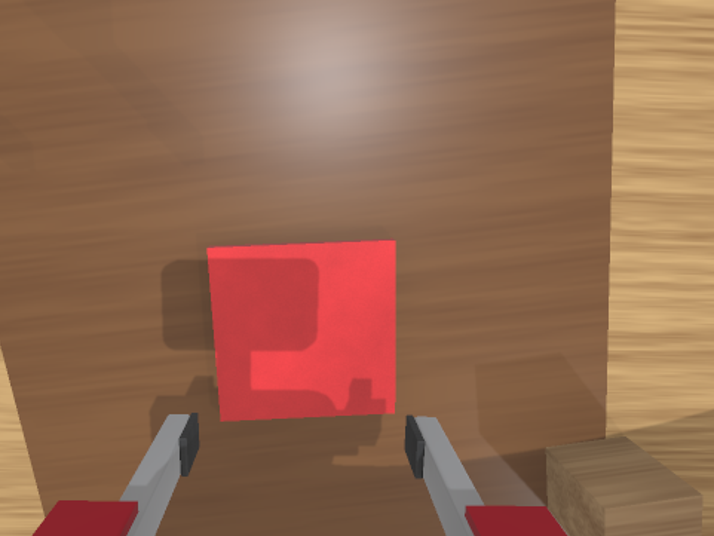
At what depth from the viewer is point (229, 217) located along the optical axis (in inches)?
7.83

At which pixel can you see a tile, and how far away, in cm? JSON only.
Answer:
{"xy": [305, 328], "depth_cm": 20.8}

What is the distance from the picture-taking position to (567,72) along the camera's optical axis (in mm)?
210

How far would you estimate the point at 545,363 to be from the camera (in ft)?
0.774

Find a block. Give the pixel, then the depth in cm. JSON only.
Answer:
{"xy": [624, 508], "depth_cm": 20.4}

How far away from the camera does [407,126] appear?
204 mm

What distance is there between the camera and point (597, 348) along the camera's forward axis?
238 mm

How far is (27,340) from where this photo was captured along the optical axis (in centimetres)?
19.4

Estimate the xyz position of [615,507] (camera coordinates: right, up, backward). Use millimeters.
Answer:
(105, -100, -203)

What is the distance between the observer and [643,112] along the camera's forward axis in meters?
0.219

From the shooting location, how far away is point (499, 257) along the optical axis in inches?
8.74
